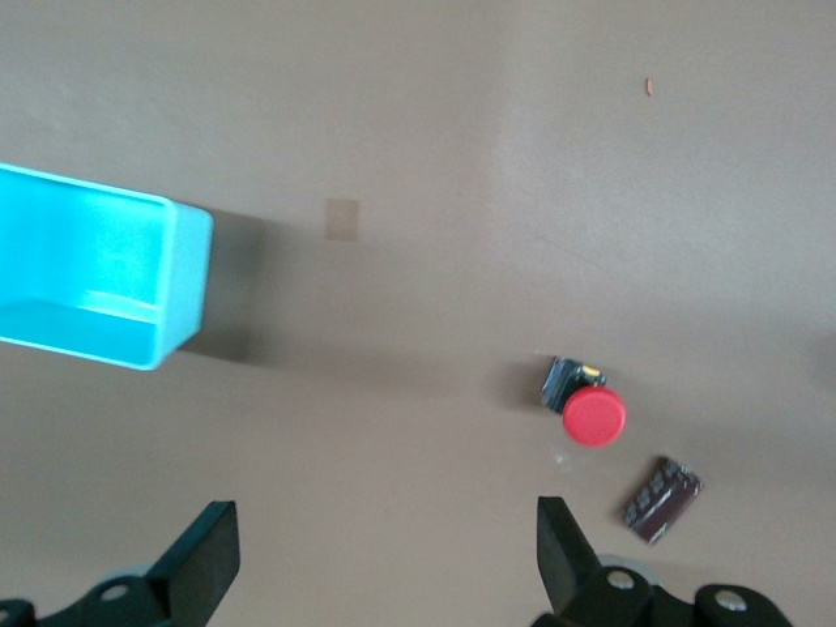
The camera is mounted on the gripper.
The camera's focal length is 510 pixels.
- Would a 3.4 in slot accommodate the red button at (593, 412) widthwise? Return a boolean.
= true
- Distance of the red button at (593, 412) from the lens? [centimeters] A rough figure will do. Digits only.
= 31
